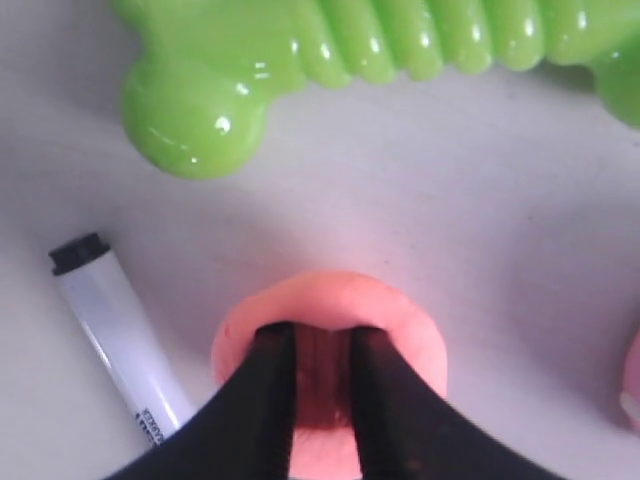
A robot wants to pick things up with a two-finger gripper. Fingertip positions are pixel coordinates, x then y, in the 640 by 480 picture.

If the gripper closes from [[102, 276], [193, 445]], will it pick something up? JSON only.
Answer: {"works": false, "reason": "finger_hits_object"}

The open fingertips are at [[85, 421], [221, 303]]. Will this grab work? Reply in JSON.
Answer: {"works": true}

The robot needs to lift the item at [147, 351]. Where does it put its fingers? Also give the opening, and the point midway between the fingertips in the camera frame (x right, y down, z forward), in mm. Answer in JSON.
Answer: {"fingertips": [[73, 351], [188, 309]], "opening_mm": 37, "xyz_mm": [-53, 31, 140]}

